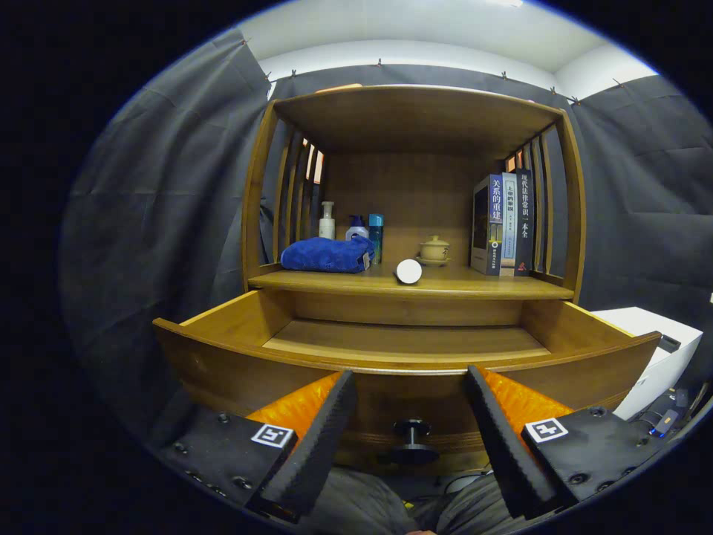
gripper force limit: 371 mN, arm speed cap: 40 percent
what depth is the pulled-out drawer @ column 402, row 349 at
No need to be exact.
around 16 inches

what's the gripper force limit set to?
371 mN

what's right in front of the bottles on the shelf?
a folded blue cloth is in front of them.

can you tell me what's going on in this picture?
a two-jawed gripper is in front of a wooden cabinet with an open, empty-looking drawer, and books, bottles, a blue cloth and a small lidded pot sit on the shelf above it.

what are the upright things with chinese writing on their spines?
they're books.

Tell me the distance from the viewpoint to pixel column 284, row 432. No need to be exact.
around 3 inches

